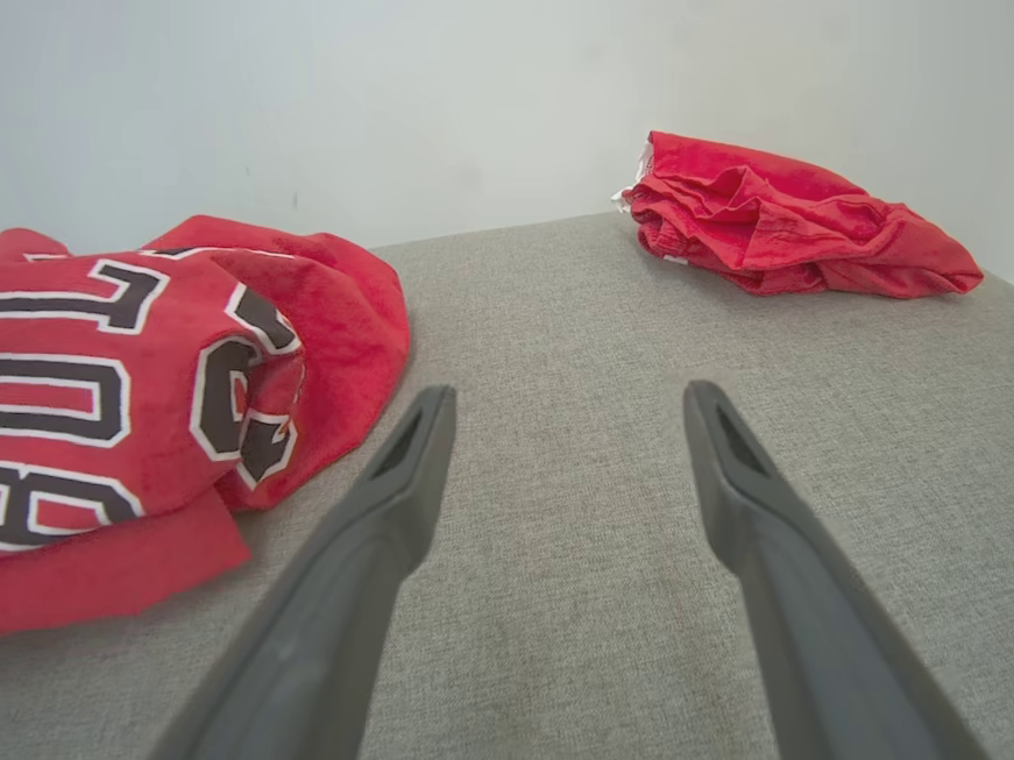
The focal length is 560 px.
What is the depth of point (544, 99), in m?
0.556
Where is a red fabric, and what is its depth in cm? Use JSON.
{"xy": [742, 211], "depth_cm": 28.3}
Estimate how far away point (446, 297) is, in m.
0.337
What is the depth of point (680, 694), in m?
0.157
